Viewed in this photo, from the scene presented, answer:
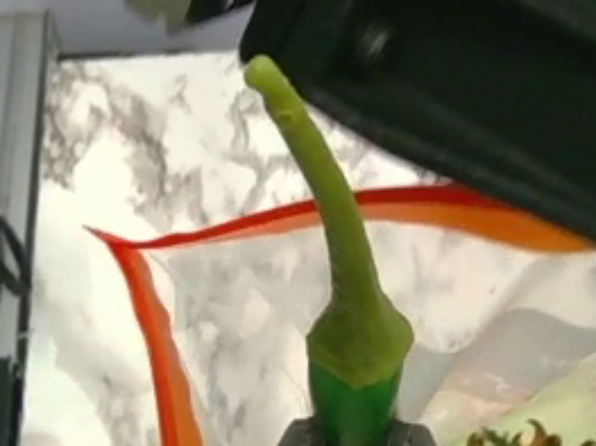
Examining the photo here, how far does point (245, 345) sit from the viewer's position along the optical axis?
0.493 meters

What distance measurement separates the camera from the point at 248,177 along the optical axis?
0.576 meters

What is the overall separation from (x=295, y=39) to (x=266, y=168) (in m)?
0.465

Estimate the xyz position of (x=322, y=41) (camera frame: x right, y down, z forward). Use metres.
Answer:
(0.003, -0.021, 0.117)

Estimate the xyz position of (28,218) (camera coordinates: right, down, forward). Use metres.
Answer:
(-0.144, -0.001, 0.552)

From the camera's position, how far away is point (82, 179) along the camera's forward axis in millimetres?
577

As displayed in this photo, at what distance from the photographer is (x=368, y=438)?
0.136m

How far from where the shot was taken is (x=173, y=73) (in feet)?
2.107

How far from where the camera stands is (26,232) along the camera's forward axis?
1.789ft

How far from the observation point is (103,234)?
530 mm

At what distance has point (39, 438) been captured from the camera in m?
0.459

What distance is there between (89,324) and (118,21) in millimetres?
260

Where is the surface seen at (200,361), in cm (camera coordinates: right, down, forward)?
(-4.7, 6.9, 48.8)

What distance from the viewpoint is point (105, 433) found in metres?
0.460
